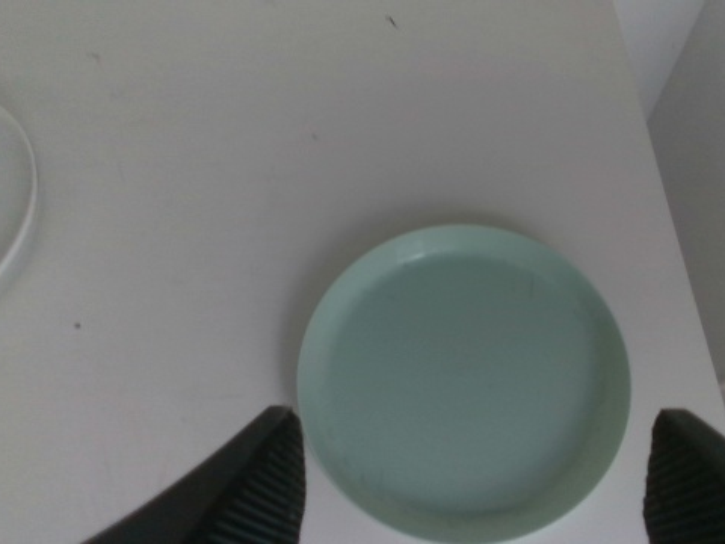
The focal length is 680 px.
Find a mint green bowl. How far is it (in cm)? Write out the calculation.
Location: (465, 383)
Edge pixels: (298, 384), (630, 384)
Size in the image = 630 - 298 = 332 px
Actual size ≈ 19.0 cm
Depth = focal length * actual size / size in the image = 680 * 19.0 / 332 = 38.9 cm
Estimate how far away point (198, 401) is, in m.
0.390
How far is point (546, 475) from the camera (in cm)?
37.3
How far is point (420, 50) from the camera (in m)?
0.499
